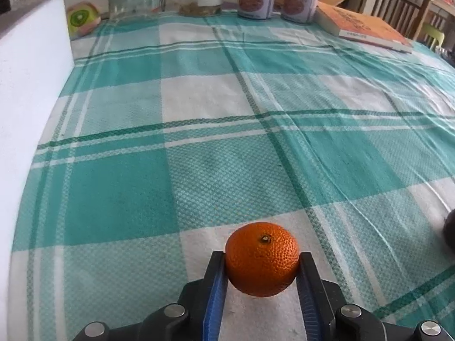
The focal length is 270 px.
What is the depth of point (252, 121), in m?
0.220
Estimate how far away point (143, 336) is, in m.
0.061
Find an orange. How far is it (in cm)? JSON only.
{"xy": [262, 264], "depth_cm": 10.2}
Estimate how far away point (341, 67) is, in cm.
32.9
